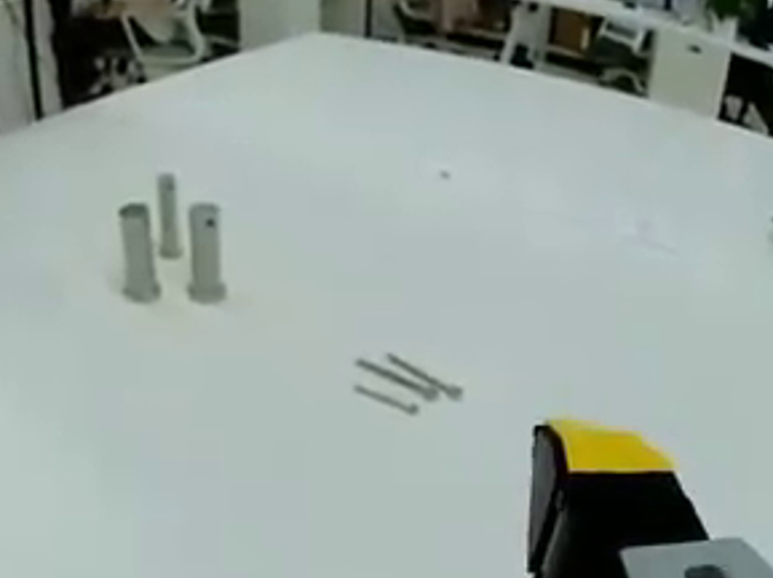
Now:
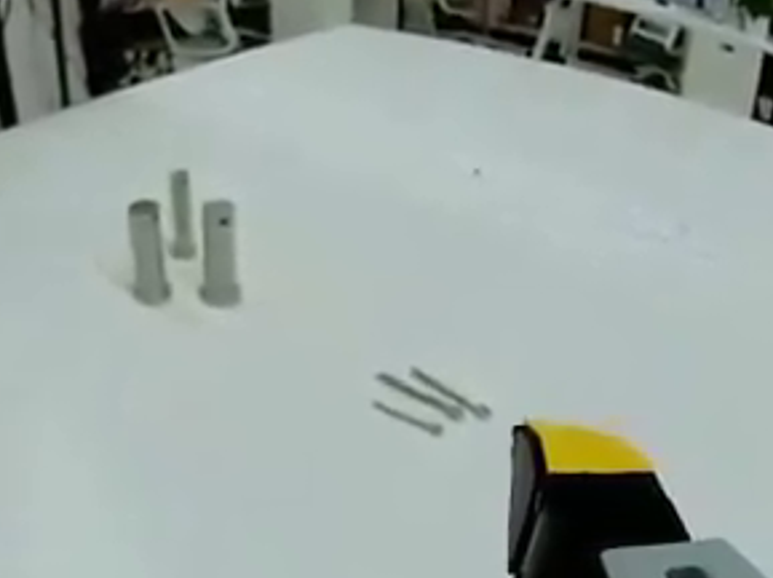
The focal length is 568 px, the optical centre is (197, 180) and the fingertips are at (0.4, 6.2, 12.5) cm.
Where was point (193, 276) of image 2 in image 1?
[181, 276]
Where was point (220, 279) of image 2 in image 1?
[207, 278]
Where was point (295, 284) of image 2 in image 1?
[277, 282]
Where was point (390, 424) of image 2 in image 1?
[371, 407]
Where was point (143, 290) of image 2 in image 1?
[133, 289]
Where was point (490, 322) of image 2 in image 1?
[462, 313]
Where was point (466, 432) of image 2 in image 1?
[441, 410]
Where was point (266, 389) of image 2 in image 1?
[253, 378]
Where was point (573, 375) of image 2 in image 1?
[550, 363]
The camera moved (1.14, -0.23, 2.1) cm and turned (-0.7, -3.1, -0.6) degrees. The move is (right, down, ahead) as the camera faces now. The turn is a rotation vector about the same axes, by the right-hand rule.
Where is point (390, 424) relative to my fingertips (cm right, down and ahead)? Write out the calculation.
Match in image 1: (371, 407)
Lens distortion: too large to triangulate
Depth ≈ 25.2 cm
Right of the camera ≈ 9.6 cm
Down from the camera ≈ 12.1 cm
From the fingertips = (right, down, depth) - fingertips = (9.6, 12.1, 25.2) - (0.4, 6.2, 12.5) = (9.2, 5.9, 12.7) cm
If I closed now, would that point be between the fingertips? no
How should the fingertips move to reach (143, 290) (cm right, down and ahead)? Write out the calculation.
Match in image 1: (133, 289)
Lens distortion: small
Corrected for the turn = (133, 289) rotated by (0.7, 3.1, 0.6) degrees = (163, 281)
Disparity in x = 163 - 143 = 20 px
Pixels from centre = 163 - 197 = -34 px
Depth = (focal length × move right - pixels from centre × move ahead) / disparity = (568 × 1.14 - (-34) × 2.1) / 20 = (647.52 - (-71.4)) / 20 = 718.92 / 20 = 35.9 cm
Right of the camera = (x - centre x) × depth / focal length = (143 - 197) × 35.9 / 568 = -3.4 cm
Down from the camera = (y - centre y) × depth / focal length = (290 - 180) × 35.9 / 568 = 7.0 cm
From the fingertips = (right, down, depth) - fingertips = (-3.4, 7.0, 35.9) - (0.4, 6.2, 12.5) = (-3.8, 0.8, 23.4) cm
If I closed now, would that point be between the fingertips? no
